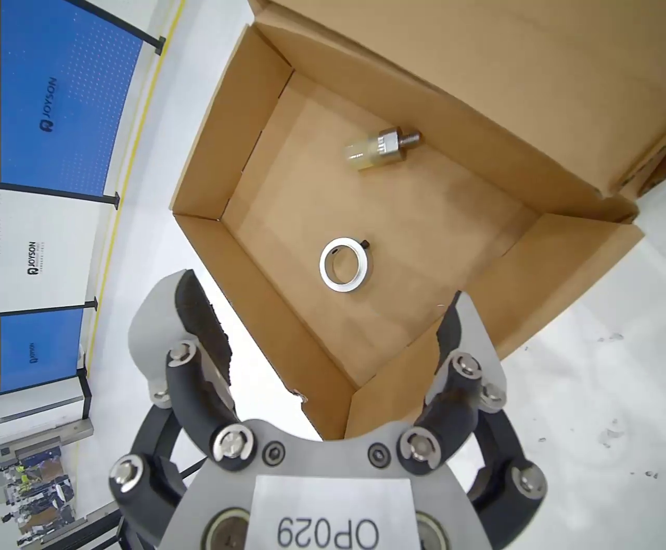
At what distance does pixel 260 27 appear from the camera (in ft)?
0.681

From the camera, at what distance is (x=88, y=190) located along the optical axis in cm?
194.2

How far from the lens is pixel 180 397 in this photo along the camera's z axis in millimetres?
69

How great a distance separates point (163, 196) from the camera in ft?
5.569

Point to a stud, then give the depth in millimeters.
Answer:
(377,149), 197 millimeters

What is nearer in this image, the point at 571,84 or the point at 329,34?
the point at 571,84

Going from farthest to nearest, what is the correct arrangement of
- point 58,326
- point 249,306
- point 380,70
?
point 58,326 → point 249,306 → point 380,70

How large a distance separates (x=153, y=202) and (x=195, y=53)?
1004 millimetres

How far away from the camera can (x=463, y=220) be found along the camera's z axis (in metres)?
0.180

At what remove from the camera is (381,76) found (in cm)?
15.2

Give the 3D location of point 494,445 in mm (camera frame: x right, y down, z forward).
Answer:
(54, 51, 73)

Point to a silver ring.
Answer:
(345, 263)

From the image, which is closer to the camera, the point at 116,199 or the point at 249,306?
the point at 249,306

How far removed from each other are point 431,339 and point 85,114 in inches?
102.77

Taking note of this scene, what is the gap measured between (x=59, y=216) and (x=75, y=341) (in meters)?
1.617

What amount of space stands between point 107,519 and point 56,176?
2.285 m

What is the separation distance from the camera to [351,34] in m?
0.144

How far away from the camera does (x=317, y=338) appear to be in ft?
0.827

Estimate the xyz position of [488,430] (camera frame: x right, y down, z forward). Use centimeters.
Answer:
(5.3, 4.8, 7.5)
